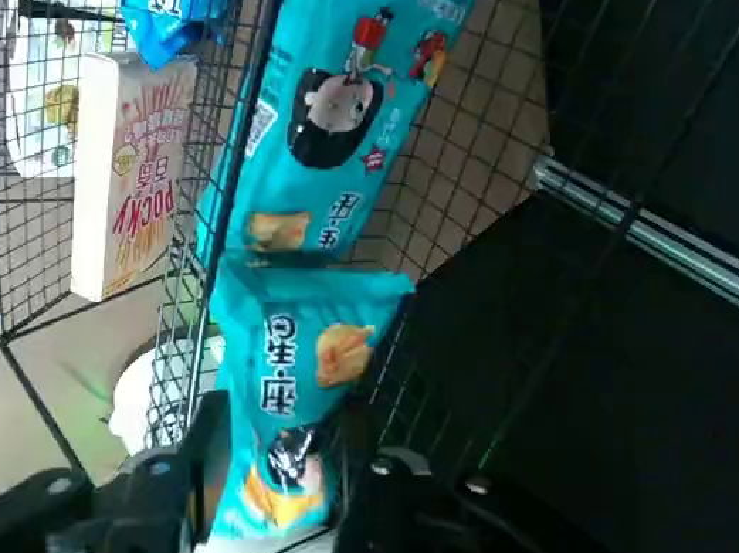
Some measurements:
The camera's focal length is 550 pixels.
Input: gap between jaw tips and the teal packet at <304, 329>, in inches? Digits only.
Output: 1.0
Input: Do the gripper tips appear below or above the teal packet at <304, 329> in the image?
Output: below
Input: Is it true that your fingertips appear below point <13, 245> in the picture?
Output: yes
